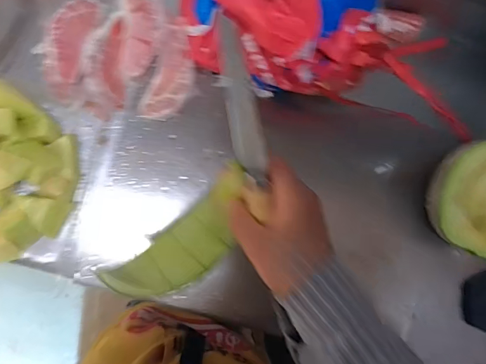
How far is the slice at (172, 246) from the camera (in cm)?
32.7
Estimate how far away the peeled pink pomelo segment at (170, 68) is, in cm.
45.9
